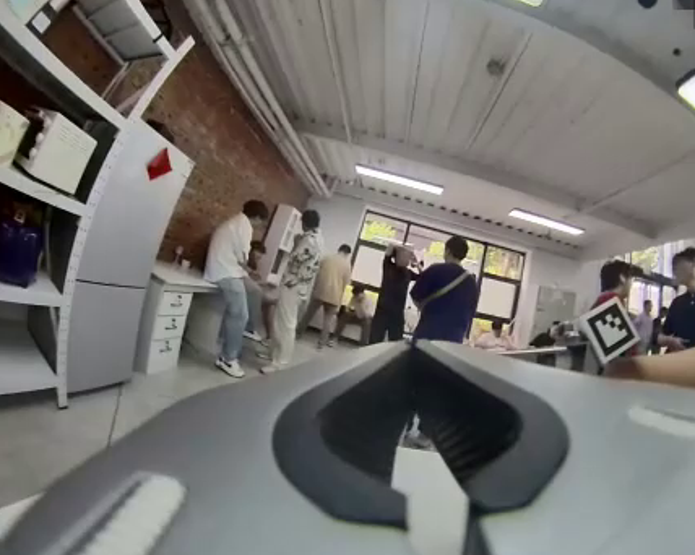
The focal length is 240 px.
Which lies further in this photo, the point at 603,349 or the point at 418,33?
the point at 418,33

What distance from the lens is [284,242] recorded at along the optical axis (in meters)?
3.722

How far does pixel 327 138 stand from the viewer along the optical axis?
2.799 meters

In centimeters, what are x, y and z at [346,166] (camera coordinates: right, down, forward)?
(-6.3, -185.9, 387.3)

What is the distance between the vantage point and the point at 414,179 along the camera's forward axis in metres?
2.820

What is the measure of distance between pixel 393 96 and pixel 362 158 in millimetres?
1497

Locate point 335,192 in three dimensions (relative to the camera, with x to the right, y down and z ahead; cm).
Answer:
(-28.1, -168.2, 472.8)

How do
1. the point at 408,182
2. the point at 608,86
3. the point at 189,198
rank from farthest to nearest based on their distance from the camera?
the point at 408,182
the point at 189,198
the point at 608,86

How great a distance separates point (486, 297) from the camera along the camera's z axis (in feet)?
14.287

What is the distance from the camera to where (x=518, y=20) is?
61.6 centimetres

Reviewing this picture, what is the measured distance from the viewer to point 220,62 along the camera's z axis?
163.8 cm

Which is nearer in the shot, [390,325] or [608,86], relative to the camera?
[608,86]

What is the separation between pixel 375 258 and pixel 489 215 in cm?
231.9

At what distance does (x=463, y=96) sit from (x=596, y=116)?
1198 mm

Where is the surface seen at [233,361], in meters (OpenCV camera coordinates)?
(-1.028, 0.762, 2.198)

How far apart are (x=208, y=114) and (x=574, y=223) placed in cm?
511.6

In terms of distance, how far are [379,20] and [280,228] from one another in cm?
296.4

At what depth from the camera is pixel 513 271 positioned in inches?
164.80

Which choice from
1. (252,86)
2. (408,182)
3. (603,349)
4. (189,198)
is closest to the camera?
(603,349)

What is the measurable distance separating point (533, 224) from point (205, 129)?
197.25 inches

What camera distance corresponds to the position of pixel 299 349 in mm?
3544

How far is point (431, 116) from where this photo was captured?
1.984m

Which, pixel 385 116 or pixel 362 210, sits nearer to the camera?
pixel 385 116
